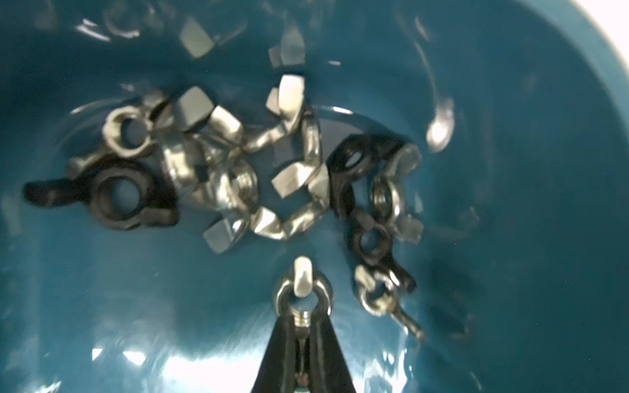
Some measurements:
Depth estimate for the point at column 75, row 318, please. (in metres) about 0.099 m
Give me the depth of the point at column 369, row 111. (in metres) about 0.100 m
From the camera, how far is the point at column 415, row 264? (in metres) about 0.118 m
